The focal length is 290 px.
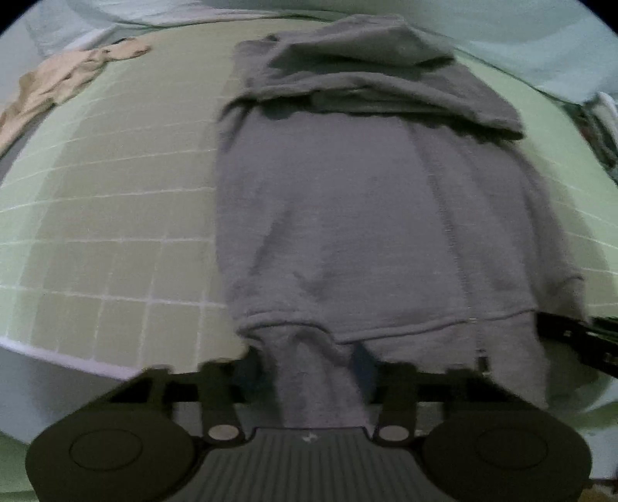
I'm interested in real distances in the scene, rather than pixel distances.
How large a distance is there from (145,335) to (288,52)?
273 millimetres

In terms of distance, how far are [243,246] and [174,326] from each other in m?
0.064

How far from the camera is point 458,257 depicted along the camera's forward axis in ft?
0.610

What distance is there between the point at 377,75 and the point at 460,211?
158mm

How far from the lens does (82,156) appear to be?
213 millimetres

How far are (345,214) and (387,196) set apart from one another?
0.039m

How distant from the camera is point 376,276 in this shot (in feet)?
0.568

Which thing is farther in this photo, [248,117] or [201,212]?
[248,117]

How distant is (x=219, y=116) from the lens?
0.234 m

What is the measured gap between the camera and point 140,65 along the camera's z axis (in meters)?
0.304

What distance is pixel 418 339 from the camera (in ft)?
0.502

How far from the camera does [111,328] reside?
0.149 m

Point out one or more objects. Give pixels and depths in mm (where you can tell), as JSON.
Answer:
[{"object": "grey zip hoodie", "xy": [348, 201], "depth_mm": 196}, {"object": "beige garment", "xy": [66, 85]}, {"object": "green checked sheet", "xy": [116, 185], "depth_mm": 198}]

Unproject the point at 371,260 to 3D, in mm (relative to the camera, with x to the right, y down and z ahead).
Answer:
(40, -11, 178)

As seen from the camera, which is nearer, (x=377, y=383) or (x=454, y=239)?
(x=377, y=383)

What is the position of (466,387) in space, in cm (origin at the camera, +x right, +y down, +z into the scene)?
(5.2, 3.6, 7.9)

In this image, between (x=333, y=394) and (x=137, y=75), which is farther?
(x=137, y=75)

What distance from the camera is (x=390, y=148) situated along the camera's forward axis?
0.226 m
